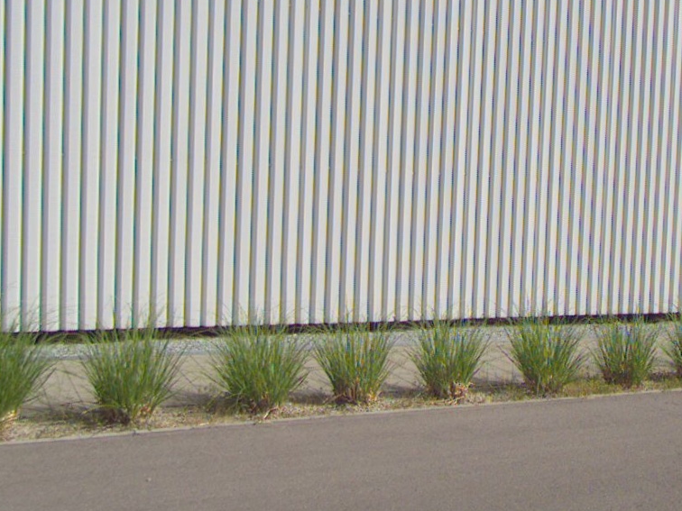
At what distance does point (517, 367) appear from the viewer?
662 centimetres

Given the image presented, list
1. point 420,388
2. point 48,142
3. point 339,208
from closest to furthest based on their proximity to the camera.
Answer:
point 420,388 < point 48,142 < point 339,208

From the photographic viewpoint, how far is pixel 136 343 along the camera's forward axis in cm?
542

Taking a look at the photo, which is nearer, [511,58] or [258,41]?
[258,41]

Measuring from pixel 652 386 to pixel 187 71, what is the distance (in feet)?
15.1

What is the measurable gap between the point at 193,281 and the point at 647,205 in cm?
527

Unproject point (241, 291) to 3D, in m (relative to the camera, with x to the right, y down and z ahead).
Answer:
(-0.90, 0.32, 8.16)

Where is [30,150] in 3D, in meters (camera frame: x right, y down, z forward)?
(-2.51, -0.82, 7.34)

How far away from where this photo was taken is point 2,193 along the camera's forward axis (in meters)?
7.29

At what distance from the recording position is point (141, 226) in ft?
25.4

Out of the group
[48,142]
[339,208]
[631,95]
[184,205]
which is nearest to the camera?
[48,142]

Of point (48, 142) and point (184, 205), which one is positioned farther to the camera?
point (184, 205)

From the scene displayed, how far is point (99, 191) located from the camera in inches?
298

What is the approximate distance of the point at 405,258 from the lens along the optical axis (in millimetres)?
8808

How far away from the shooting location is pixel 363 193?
856cm

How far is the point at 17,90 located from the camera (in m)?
7.32

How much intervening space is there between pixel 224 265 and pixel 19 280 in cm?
170

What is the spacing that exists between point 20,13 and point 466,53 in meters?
4.18

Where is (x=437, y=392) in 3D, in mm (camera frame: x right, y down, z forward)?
(683, 916, 6161)

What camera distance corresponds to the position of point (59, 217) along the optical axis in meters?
7.43

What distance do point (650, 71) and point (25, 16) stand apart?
657 centimetres

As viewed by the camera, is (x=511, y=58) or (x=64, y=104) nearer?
(x=64, y=104)

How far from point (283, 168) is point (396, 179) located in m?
1.17
